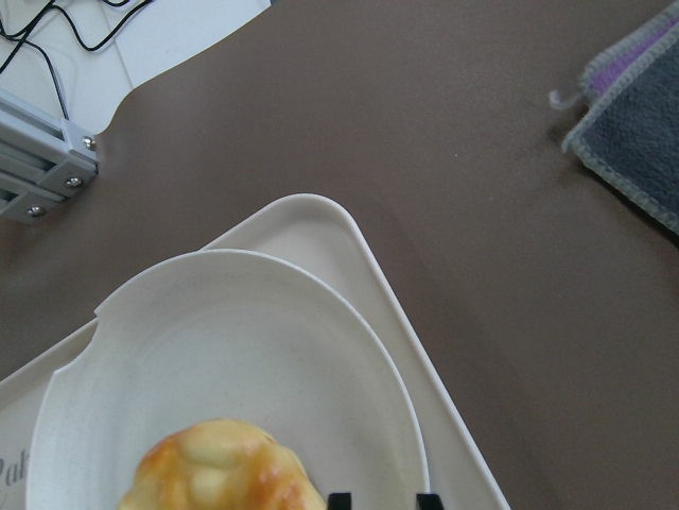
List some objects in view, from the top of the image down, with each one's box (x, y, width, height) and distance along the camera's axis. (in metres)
gray cloth: [564, 24, 115, 210]; 0.197 m
white tray: [0, 194, 509, 316]; 0.244 m
white plate: [27, 250, 402, 260]; 0.236 m
golden brown bread: [118, 420, 207, 90]; 0.186 m

